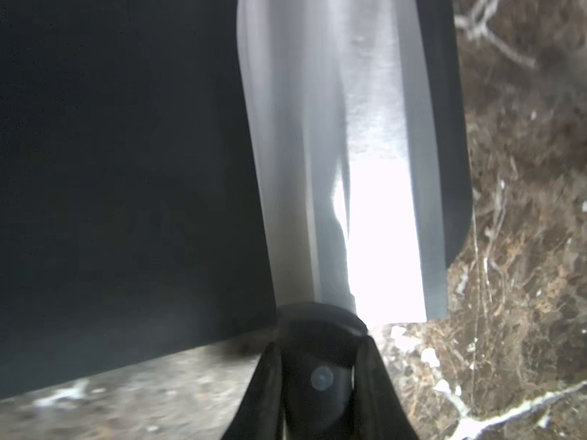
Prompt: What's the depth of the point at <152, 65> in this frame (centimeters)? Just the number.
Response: 11.1

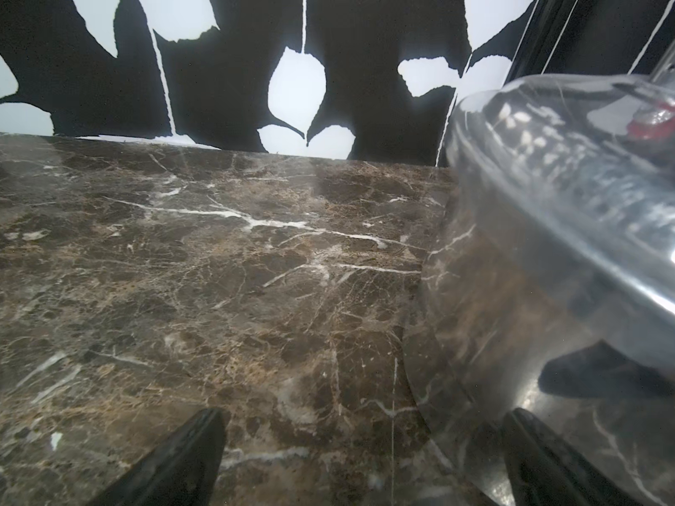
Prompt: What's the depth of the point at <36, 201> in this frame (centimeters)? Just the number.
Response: 27.9

